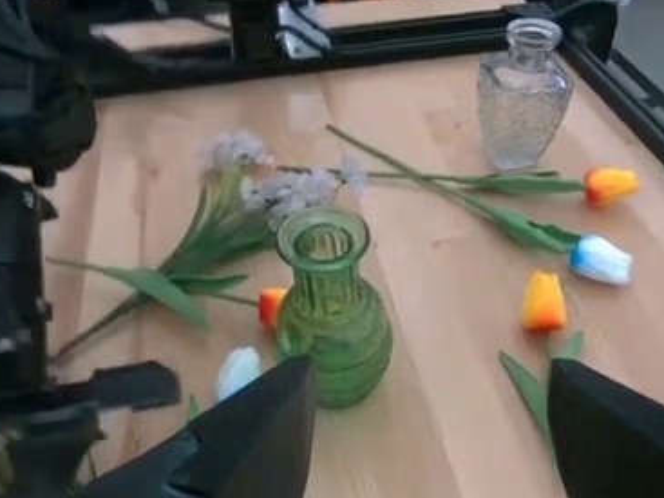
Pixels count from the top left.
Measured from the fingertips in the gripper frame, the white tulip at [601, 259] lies 0.16 metres right, 0.09 metres down and 0.33 metres forward.
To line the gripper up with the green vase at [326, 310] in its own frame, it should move 0.04 metres left and 0.08 metres down.
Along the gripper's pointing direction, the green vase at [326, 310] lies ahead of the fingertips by 0.20 metres.
